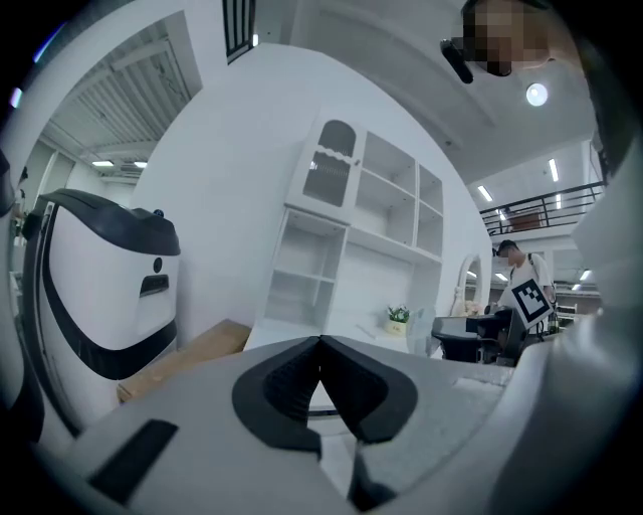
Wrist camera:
Operator: Can you tell how far the spot at (444, 275) is from the camera?
[1] 117 centimetres
[2] 64 centimetres
Robot: 1
Operator: Can you tell how far the spot at (262, 155) is from the camera?
[1] 81 centimetres
[2] 151 centimetres
Robot: 1
Operator: Can you tell how far the spot at (429, 240) is from the camera?
[1] 95 centimetres
[2] 26 centimetres
[3] 62 centimetres
[4] 40 centimetres
Robot: 1
Operator: Can you tell how far the spot at (193, 345) is from the camera?
[1] 39 centimetres
[2] 82 centimetres
[3] 18 centimetres
Robot: 1
Operator: Can you tell how far the spot at (396, 225) is from the camera?
[1] 92 centimetres
[2] 55 centimetres
[3] 33 centimetres
[4] 20 centimetres
Robot: 1
